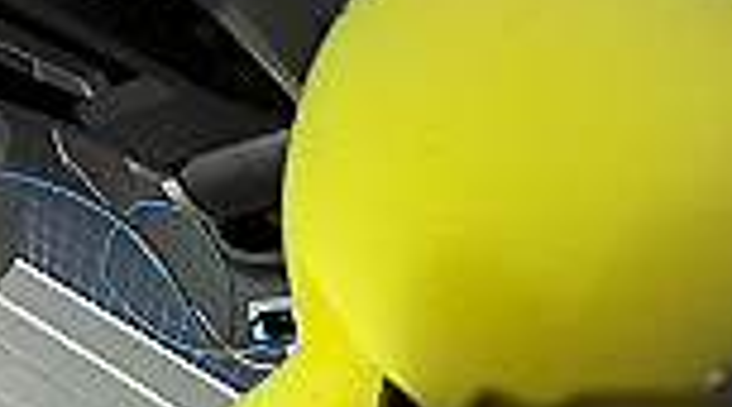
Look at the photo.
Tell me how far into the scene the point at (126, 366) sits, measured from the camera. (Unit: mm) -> Approximately 937 mm
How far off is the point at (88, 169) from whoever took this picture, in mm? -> Approximately 483 mm
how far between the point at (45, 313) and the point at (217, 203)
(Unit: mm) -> Approximately 961 mm
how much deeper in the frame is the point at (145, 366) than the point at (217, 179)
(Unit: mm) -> Approximately 629 mm
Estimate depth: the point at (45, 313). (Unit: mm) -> Approximately 987 mm
